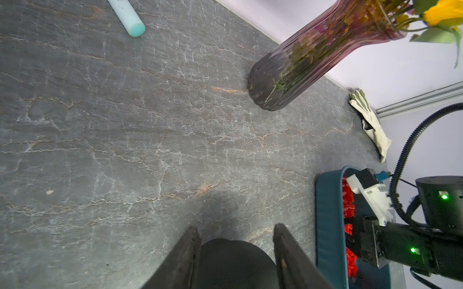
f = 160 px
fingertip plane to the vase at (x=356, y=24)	6.3 inches
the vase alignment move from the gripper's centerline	5.5 inches to the right, 4.6 inches up
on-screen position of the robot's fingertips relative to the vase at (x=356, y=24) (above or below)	below
